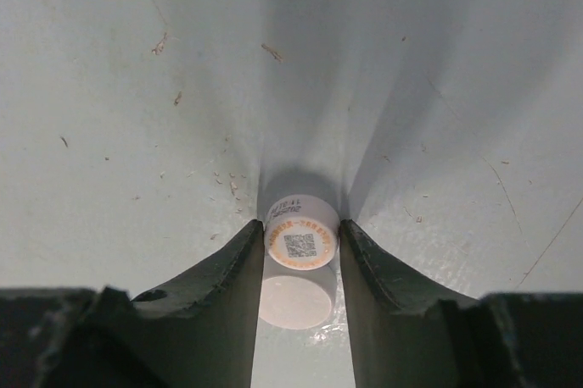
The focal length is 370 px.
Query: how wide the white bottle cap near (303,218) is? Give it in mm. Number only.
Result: 27
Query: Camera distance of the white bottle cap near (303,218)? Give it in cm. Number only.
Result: 13.2
